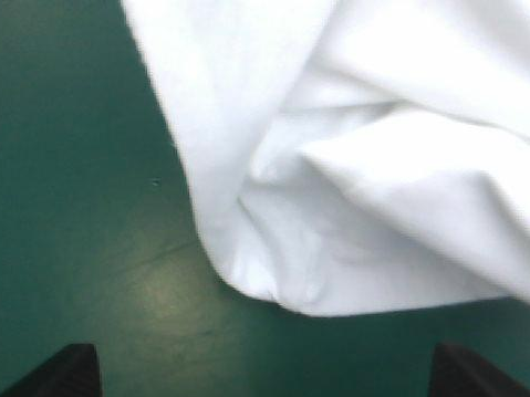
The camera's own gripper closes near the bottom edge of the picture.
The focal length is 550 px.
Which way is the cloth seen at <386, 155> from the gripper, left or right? Right
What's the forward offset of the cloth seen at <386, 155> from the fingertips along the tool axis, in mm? 43 mm
